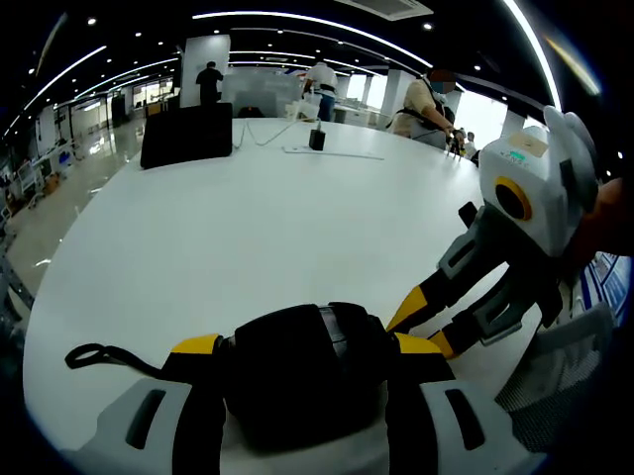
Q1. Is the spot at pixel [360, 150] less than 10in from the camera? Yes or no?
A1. No

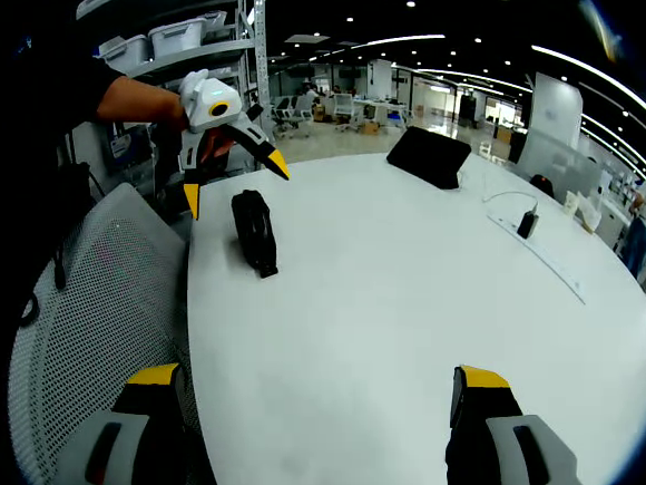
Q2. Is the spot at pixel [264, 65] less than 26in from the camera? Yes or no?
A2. No

